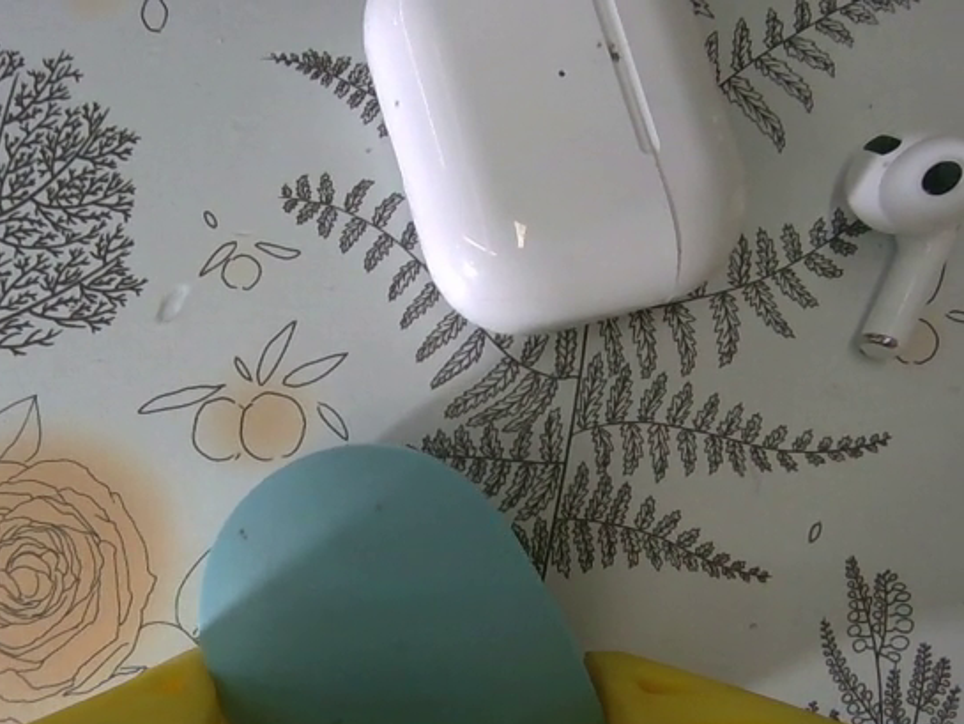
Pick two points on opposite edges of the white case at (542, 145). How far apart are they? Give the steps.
True size ≈ 4.3 cm
Opposite edges: (403, 179), (723, 101)
Size in the image = √((723 - 403)² + (179 - 101)²) = 329 px
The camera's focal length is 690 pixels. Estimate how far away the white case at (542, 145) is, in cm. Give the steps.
Depth = focal length × true size / size in the image = 690 × 4.3 / 329 = 9.0 cm
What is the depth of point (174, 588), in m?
0.104
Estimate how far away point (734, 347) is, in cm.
10.6
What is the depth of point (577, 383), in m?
0.106
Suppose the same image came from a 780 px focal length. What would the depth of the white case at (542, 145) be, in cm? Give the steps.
Depth = focal length × true size / size in the image = 780 × 4.3 / 329 = 10.2 cm
